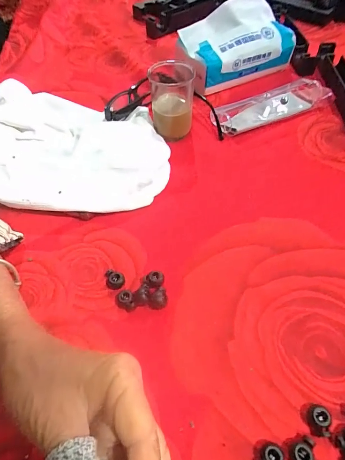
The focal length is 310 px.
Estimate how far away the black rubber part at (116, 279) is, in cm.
28.4
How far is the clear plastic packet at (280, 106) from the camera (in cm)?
41.5
